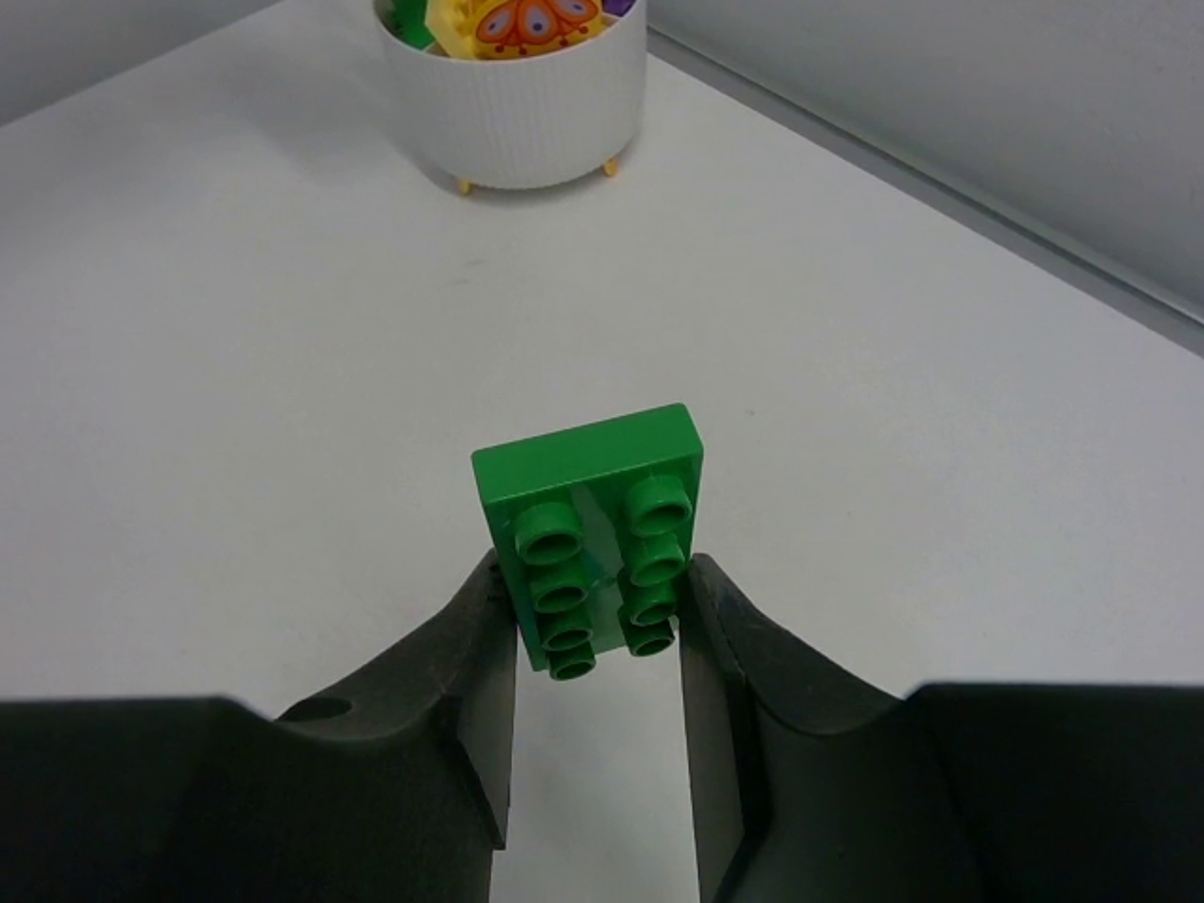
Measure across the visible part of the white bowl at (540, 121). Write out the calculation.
Physical size ≈ 13.2 cm
Opposite edges: (401, 95), (642, 95)
Size in the image = 642 - 401 = 241 px
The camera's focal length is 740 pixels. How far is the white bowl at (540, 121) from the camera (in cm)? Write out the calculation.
Distance from the camera = focal length · physical size / size in the image = 740 · 13.2 / 241 = 40.5 cm
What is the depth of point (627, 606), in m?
0.13
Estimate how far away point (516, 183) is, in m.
0.42
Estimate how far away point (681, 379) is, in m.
0.37
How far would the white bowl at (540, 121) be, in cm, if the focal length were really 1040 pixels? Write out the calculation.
Distance from the camera = focal length · physical size / size in the image = 1040 · 13.2 / 241 = 57.0 cm
